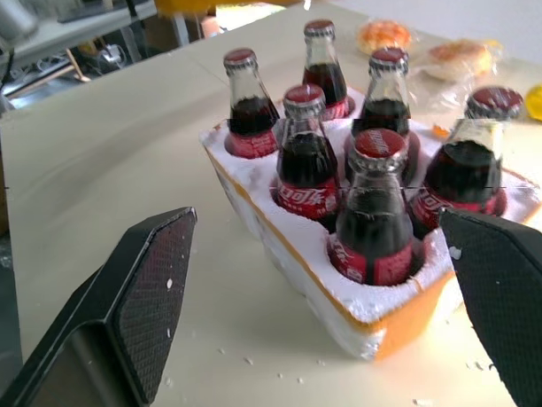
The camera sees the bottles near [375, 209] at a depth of 194 millimeters.
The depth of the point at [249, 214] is 321 millimeters.
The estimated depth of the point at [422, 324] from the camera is 257 millimeters.
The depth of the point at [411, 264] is 224 millimeters.
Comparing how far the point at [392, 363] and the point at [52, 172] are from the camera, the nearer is the point at [392, 363].
